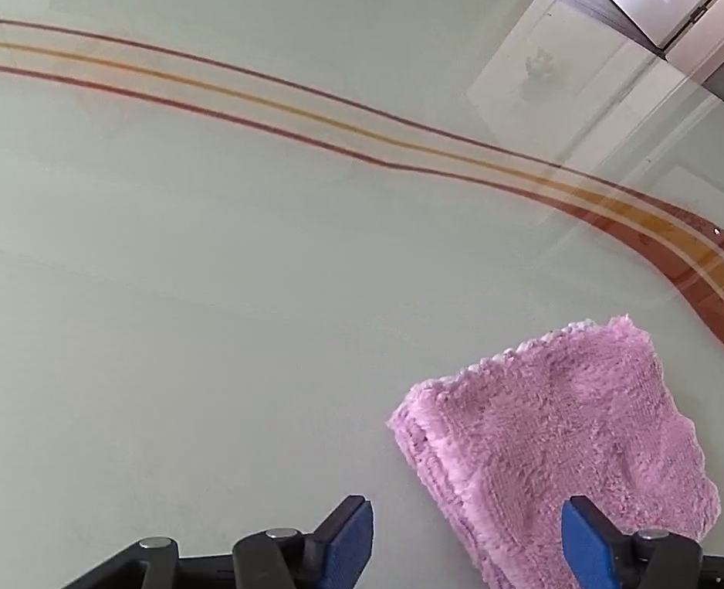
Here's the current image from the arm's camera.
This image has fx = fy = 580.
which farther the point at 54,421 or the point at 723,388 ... the point at 723,388
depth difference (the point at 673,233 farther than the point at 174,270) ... 15.5 cm
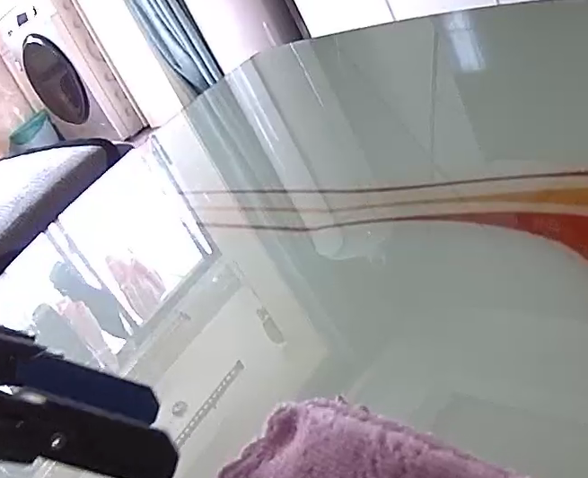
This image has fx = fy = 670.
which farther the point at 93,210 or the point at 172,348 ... the point at 93,210
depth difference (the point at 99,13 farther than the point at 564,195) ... 239.2 cm
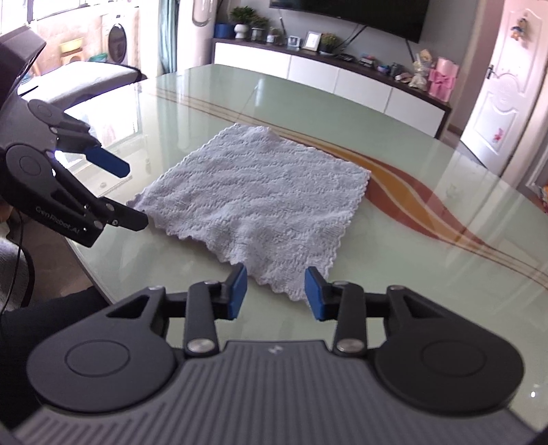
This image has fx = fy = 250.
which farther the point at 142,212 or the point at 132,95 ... the point at 132,95
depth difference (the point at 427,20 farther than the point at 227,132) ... 82.8 cm
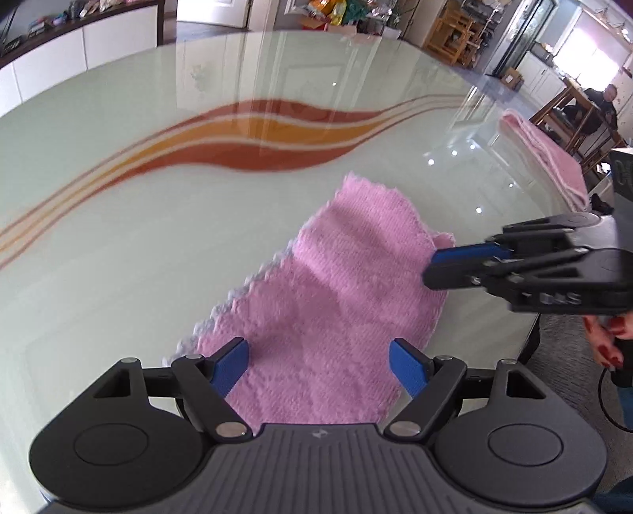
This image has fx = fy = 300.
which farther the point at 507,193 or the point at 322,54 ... the point at 322,54
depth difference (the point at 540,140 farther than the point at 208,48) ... 11.9 cm
